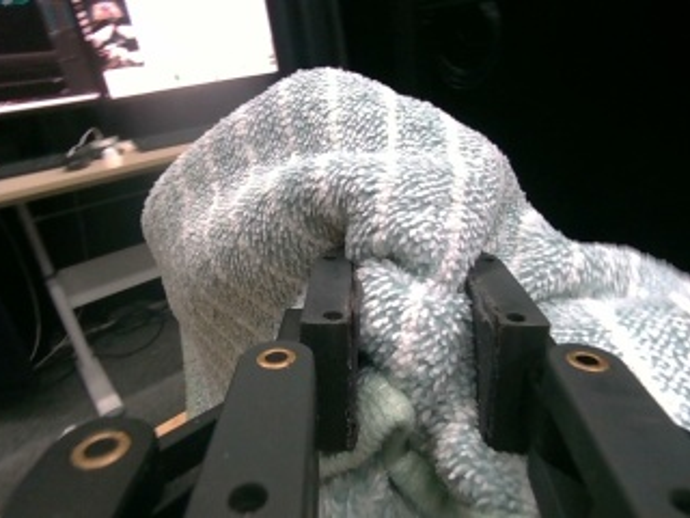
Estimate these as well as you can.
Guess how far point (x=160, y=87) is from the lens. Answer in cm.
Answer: About 158 cm.
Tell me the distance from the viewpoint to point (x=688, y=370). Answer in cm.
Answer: About 8 cm.
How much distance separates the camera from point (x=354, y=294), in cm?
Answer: About 9 cm.
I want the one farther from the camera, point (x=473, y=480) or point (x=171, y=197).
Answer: Point (x=171, y=197).
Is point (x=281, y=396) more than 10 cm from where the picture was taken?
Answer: No.
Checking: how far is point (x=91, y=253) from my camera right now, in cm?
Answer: About 177 cm.
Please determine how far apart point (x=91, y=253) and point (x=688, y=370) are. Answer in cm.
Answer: About 197 cm.
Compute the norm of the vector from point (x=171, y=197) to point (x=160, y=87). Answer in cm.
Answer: About 165 cm.
